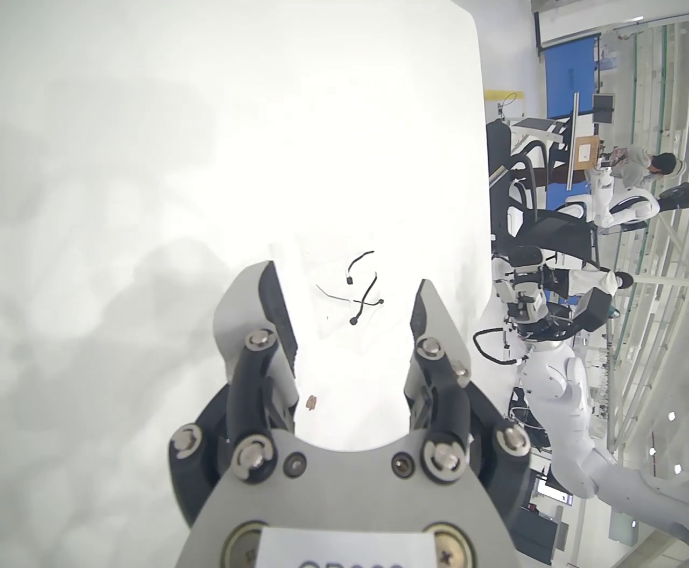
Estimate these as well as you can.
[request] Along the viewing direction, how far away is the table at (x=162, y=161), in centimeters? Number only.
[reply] 12.2
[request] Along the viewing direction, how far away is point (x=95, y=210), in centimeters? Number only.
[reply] 10.5
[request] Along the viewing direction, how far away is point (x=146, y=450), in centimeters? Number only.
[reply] 12.9
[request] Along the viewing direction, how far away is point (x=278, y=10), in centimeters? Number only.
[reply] 15.5
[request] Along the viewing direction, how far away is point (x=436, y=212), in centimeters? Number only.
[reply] 37.4
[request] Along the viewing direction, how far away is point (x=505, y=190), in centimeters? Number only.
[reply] 118.2
